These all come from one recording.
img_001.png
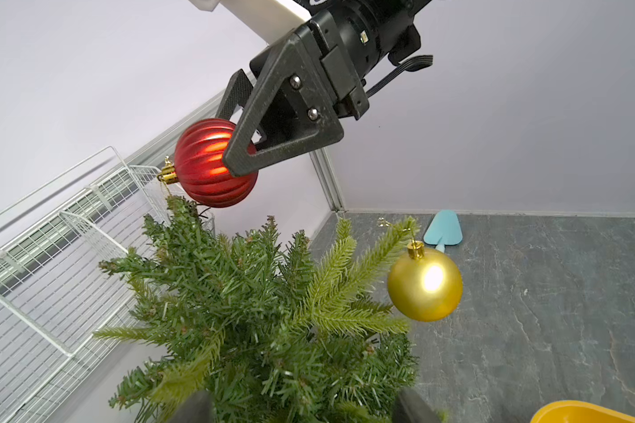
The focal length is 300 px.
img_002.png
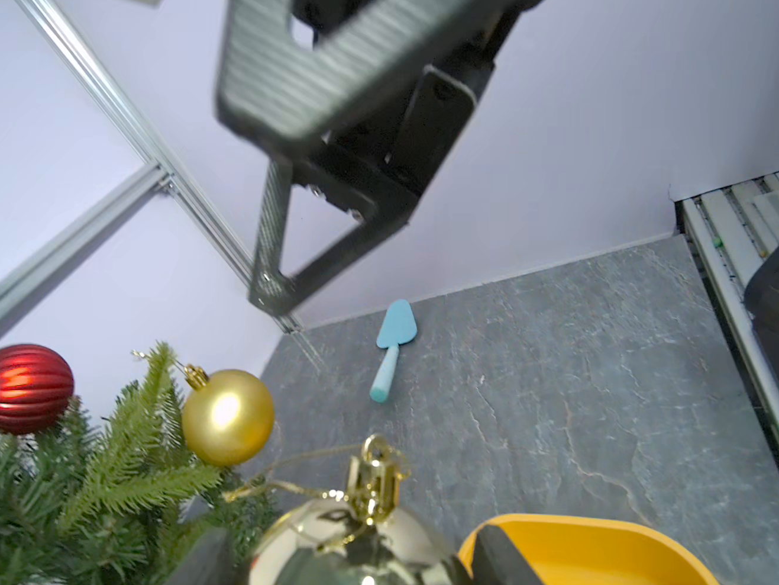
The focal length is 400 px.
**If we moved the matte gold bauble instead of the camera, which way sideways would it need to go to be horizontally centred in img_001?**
left

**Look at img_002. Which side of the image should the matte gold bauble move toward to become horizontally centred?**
right

